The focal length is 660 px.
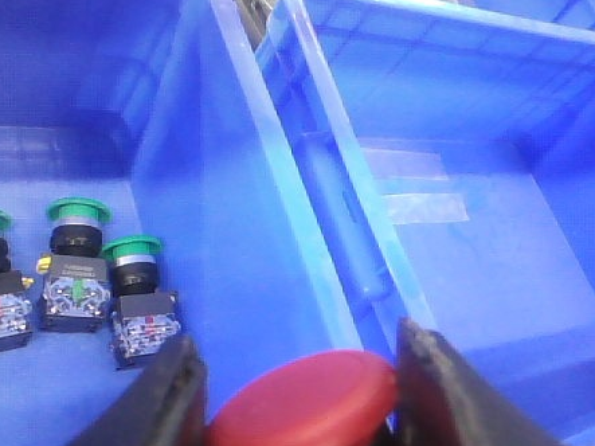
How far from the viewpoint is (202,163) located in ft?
1.266

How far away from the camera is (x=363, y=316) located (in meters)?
0.361

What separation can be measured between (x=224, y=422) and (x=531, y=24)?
544 millimetres

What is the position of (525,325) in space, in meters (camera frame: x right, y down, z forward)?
(0.213, 0.096, 0.615)

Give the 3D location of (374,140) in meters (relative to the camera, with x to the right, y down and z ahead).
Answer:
(0.073, -0.079, 0.627)

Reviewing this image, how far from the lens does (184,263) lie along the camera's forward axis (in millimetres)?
409

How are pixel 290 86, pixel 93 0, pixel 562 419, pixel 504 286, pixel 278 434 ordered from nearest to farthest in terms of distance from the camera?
pixel 278 434
pixel 93 0
pixel 290 86
pixel 562 419
pixel 504 286

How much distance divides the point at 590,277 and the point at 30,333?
0.561 meters

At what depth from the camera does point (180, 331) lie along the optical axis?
0.415 metres

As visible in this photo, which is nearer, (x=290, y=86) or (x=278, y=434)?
(x=278, y=434)

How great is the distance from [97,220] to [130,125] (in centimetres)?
8.5

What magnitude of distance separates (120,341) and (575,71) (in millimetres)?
505

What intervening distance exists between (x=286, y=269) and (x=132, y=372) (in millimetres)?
147

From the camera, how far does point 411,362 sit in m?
0.093

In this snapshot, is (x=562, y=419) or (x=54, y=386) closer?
(x=54, y=386)

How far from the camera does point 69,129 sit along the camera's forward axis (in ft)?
1.537

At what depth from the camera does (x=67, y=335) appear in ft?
1.306

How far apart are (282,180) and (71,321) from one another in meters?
0.158

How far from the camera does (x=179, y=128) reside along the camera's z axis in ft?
1.332

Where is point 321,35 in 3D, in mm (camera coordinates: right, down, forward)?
(17, -131, 464)

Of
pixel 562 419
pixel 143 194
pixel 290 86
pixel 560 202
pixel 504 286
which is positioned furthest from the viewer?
pixel 560 202

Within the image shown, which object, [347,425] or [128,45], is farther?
[128,45]

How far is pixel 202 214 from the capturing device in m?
0.389
